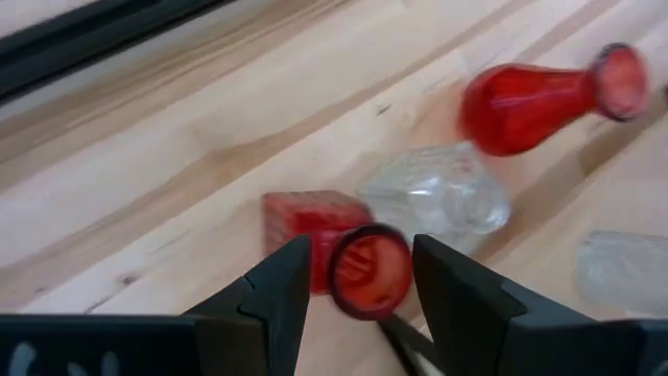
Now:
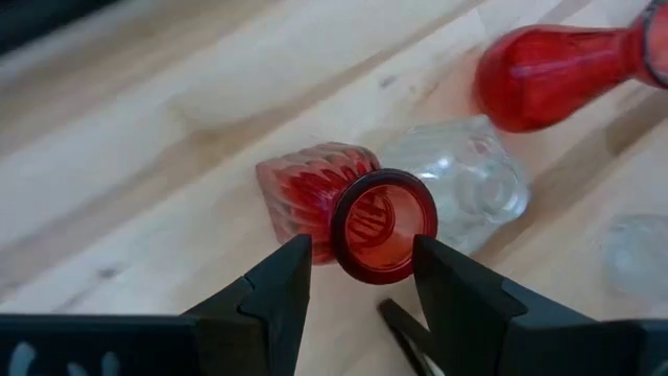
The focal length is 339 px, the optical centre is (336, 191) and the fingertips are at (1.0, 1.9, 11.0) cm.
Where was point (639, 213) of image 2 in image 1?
[607, 228]
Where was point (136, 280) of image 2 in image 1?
[149, 289]
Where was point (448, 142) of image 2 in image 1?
[436, 164]
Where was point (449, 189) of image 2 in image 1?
[438, 205]
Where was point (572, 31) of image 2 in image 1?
[542, 71]
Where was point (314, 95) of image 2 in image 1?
[319, 120]
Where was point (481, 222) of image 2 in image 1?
[467, 234]
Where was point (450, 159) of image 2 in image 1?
[438, 178]
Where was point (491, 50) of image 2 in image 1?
[473, 84]
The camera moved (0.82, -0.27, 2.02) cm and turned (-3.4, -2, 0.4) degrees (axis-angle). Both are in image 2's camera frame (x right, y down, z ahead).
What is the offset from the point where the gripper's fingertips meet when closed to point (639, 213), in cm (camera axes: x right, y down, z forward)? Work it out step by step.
Same point in image 1: (607, 228)
Lens distortion: small
Corrected for the turn = (607, 228) rotated by (3.4, 2, -0.4) degrees = (626, 207)
Parallax in x = 626 - 639 = -13 px
Pixels from centre = 626 - 336 = 290 px
Depth = (focal length · move right - pixels from centre · move ahead) / parallax = (339 · 0.82 - 290 · 2.02) / (-13) = (277.98 - 585.8) / (-13) = -307.82 / (-13) = 23.7 cm
Right of the camera ≈ 21.5 cm
Down from the camera ≈ 1.6 cm
Offset = (right, down, depth) - fingertips = (21.5, 1.6, 23.7) - (1.0, 1.9, 11.0) = (20.5, -0.3, 12.7) cm
Between the fingers? no
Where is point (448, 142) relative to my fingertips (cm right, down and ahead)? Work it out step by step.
Same point in image 1: (436, 164)
Lens distortion: small
Corrected for the turn = (436, 164) rotated by (3.4, 2, -0.4) degrees = (449, 142)
Parallax in x = 449 - 448 = 1 px, too small to triangulate
Estimated depth ≈ 16.3 cm
Right of the camera = (x - centre x) · depth / focal length = (448 - 336) · 16.3 / 339 = 5.4 cm
Down from the camera = (y - centre y) · depth / focal length = (142 - 191) · 16.3 / 339 = -2.4 cm
Offset = (right, down, depth) - fingertips = (5.4, -2.4, 16.3) - (1.0, 1.9, 11.0) = (4.4, -4.3, 5.3) cm
Between the fingers? no
